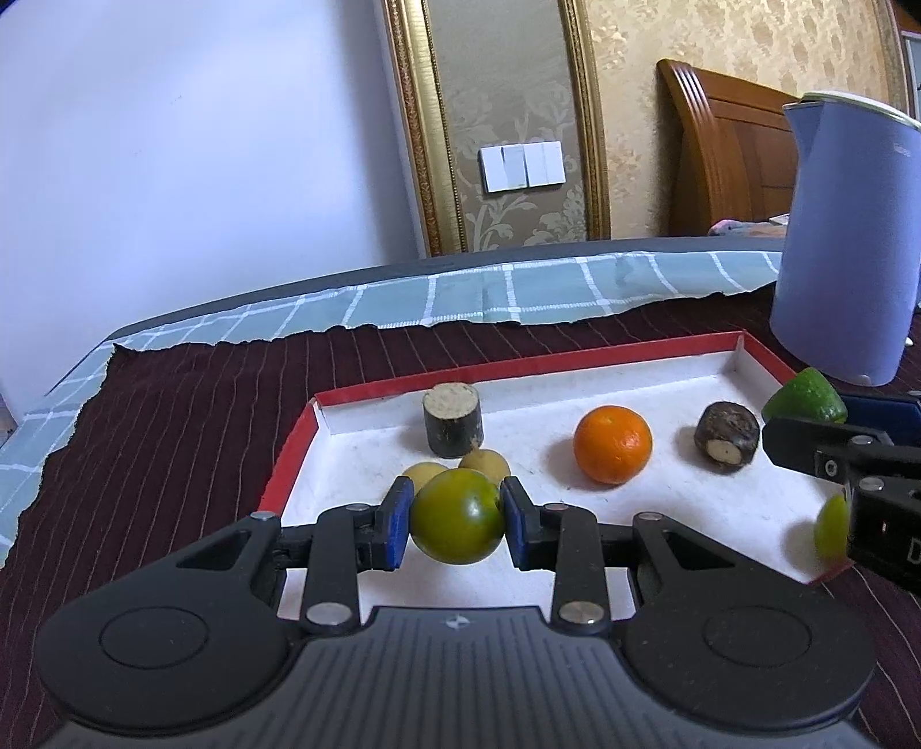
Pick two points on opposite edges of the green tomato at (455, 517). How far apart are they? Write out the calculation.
Actual size ≈ 3.1 cm
Endpoints: (446, 470), (464, 564)
Size in the image = sqrt((464 - 446)^2 + (564 - 470)^2) = 96 px
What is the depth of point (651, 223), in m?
0.96
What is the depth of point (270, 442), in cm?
29.4
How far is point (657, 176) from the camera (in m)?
0.90
